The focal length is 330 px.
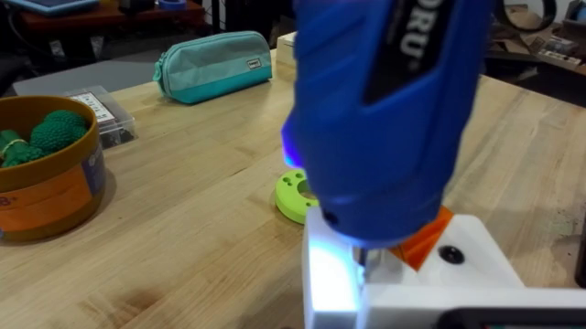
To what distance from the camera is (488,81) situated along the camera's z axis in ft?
2.605

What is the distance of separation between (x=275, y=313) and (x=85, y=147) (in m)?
0.240

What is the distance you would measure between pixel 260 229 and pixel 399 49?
31.9 centimetres

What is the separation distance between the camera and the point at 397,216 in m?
0.084

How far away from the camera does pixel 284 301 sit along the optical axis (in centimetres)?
30.4

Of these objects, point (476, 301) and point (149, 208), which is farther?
point (149, 208)

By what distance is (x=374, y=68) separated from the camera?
7.0 centimetres

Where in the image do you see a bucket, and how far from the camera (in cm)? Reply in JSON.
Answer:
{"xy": [45, 183], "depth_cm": 29.8}

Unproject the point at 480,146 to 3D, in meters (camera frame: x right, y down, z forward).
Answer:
(0.315, -0.035, 0.554)

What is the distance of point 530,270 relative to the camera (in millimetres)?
359

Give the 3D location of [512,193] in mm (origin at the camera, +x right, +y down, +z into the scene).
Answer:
(308, 35, 462)

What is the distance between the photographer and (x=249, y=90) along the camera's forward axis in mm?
652

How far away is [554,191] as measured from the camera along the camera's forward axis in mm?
475

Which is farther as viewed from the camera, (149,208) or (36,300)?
(149,208)

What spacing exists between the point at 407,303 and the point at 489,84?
2.819 feet

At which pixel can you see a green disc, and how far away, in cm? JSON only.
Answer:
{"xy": [295, 194], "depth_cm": 39.0}

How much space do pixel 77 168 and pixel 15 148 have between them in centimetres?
7.5

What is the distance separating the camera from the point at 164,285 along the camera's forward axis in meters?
0.304

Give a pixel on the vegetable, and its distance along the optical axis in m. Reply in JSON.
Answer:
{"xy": [55, 132], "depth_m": 0.348}

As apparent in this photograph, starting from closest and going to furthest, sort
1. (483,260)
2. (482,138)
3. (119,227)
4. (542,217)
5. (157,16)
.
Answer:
(483,260), (119,227), (542,217), (482,138), (157,16)
